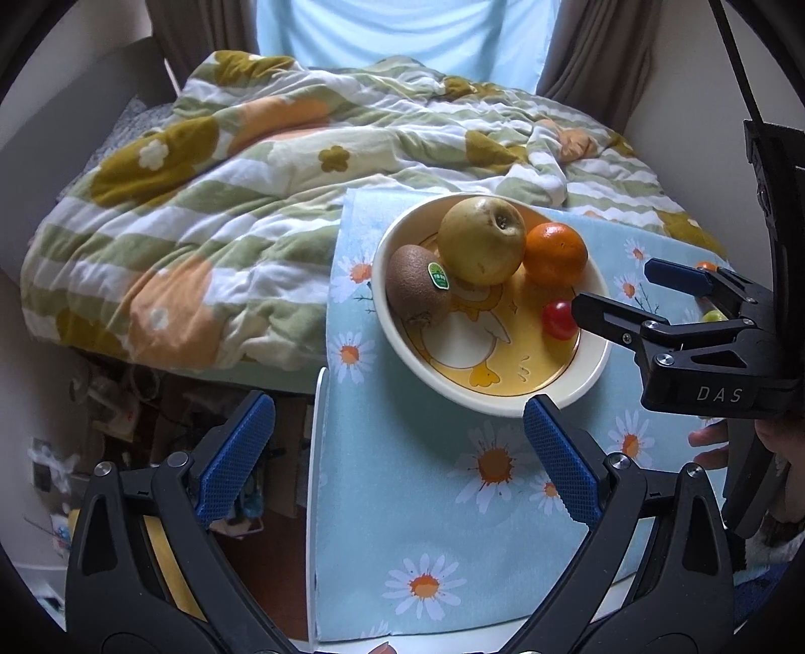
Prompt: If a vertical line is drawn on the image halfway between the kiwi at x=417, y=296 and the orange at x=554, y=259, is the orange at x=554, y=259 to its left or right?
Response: right

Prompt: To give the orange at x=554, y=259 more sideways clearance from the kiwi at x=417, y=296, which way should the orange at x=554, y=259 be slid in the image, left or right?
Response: right

